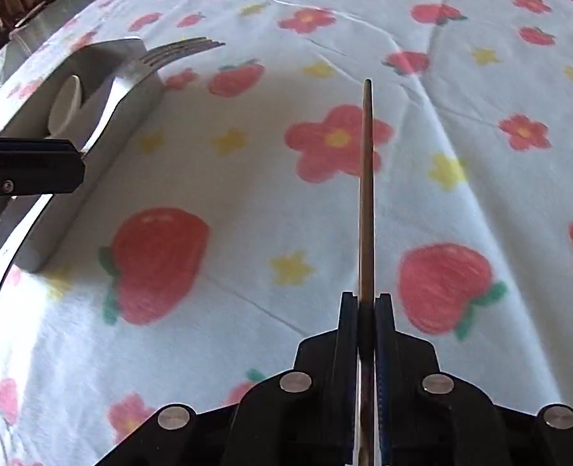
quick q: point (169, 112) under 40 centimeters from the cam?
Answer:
Yes
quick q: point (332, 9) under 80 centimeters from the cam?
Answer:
Yes
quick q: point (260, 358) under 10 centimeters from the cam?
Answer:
No
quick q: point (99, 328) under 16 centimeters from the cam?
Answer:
No
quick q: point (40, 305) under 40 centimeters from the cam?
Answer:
Yes
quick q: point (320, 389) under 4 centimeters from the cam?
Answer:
No
